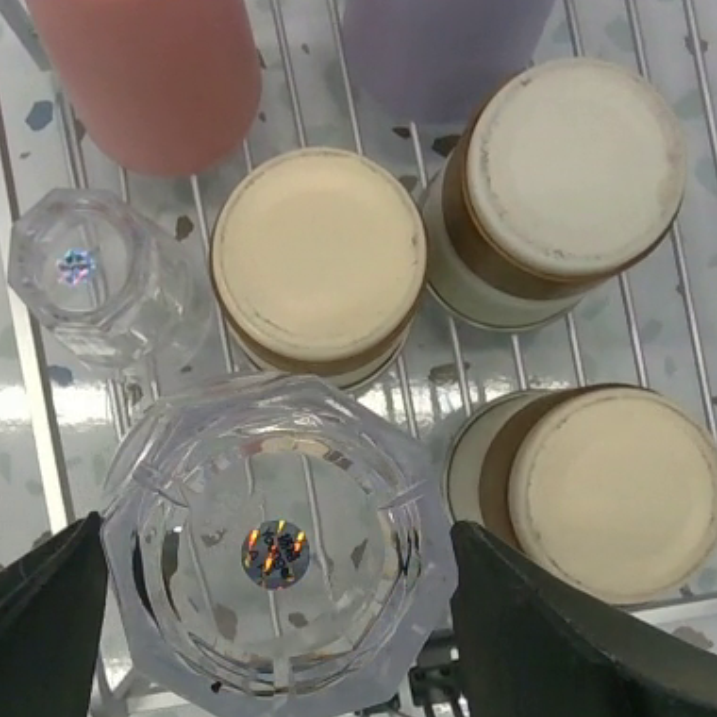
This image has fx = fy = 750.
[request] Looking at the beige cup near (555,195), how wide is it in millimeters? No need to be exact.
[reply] 64
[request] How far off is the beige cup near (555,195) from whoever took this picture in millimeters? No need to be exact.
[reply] 218
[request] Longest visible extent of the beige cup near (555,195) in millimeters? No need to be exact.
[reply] 101
